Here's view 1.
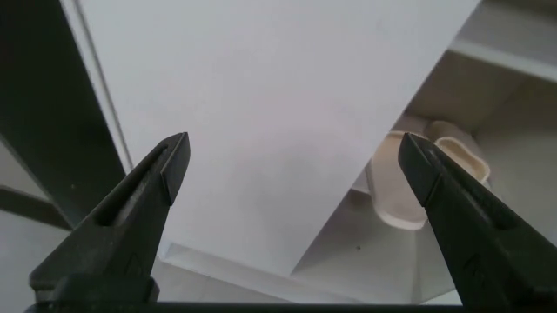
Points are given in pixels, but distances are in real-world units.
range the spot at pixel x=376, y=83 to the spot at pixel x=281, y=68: 5.1 cm.
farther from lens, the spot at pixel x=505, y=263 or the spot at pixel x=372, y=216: The spot at pixel x=372, y=216.
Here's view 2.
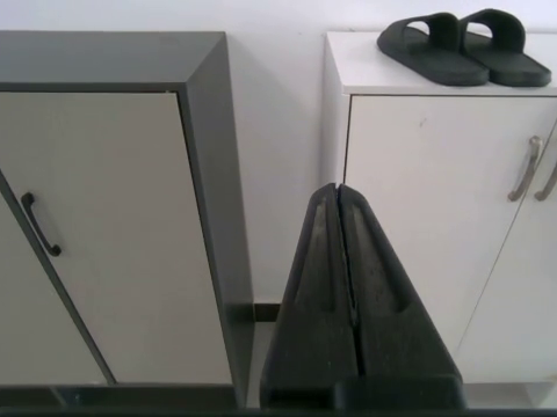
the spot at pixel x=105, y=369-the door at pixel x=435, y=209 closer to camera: The door at pixel x=435, y=209.
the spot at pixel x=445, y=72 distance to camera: 38.1 cm.
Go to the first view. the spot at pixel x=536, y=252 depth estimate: 6.8 cm.
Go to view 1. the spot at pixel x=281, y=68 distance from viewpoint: 15.4 cm.
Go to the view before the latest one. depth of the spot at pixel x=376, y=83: 15.1 cm.
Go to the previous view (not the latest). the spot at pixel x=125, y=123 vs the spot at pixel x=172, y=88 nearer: The spot at pixel x=172, y=88.
